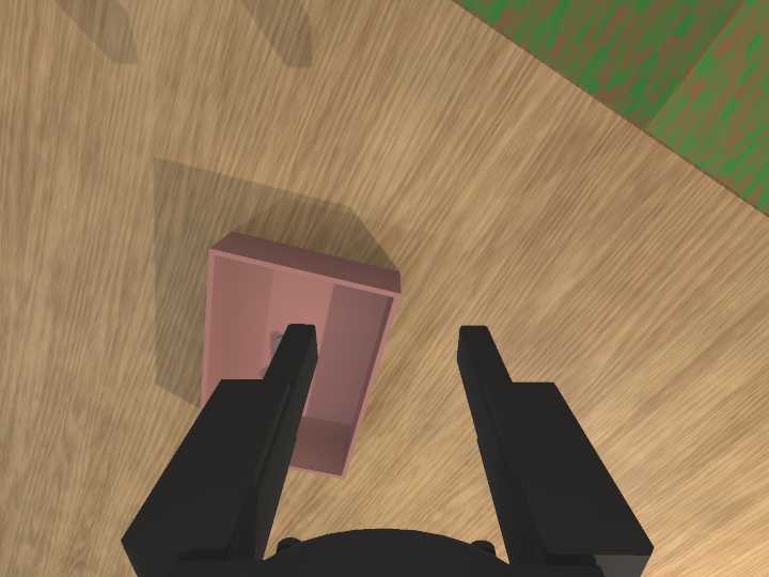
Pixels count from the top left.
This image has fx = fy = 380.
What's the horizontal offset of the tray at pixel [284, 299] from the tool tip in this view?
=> Measured sideways from the fingers, the position of the tray is 7cm left.
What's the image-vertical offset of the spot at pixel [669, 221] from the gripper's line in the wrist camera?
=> The gripper's vertical error to the spot at pixel [669, 221], expressed in its own frame, is 3cm up.
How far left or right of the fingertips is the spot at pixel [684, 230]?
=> The left/right gap between the gripper fingers and the spot at pixel [684, 230] measures 18cm right.
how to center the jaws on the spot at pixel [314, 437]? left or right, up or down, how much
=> Aligning the claw with the spot at pixel [314, 437] in the gripper's frame takes 6cm left and 14cm down.
